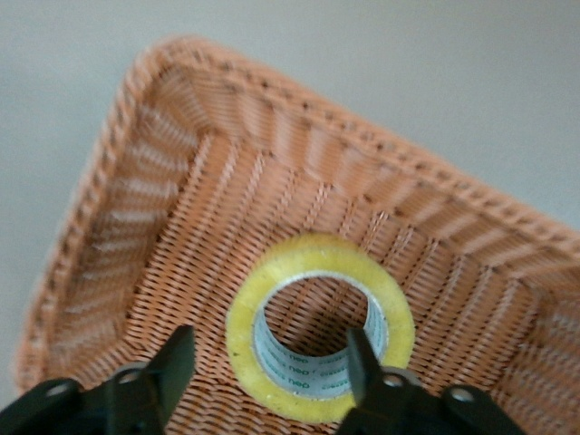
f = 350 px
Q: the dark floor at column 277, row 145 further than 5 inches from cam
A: no dark floor visible
Q: Does this frame include the basket floor?
A: yes
Q: What's the distance to the tape at column 308, row 256 from the camera position, in inches?
A: 8.1 inches
